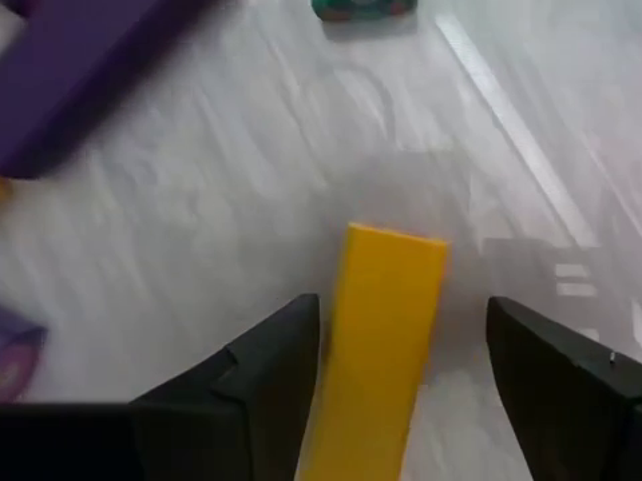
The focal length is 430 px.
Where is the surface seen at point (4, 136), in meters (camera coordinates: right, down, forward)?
(-0.079, -0.026, 0.117)

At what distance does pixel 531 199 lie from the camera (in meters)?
0.108

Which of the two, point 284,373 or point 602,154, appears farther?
point 602,154

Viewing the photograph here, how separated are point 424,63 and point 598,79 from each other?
0.044m

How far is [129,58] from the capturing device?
11.2cm

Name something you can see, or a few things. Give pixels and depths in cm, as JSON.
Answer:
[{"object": "yellow block", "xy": [377, 334], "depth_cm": 10.3}]

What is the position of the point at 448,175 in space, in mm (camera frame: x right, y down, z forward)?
(33, -17, 111)

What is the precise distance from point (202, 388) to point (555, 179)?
0.095 meters

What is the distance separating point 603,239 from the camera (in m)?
0.105

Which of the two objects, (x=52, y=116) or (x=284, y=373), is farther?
(x=52, y=116)

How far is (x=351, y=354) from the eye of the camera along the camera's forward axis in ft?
0.341

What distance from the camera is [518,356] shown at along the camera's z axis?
0.089 metres

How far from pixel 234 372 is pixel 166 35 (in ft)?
0.295

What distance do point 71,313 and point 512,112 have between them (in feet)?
0.446

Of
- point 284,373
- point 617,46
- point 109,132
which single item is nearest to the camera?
point 284,373

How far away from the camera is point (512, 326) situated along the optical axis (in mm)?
91

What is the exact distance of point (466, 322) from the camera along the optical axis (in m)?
0.114

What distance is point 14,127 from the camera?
11.6 centimetres
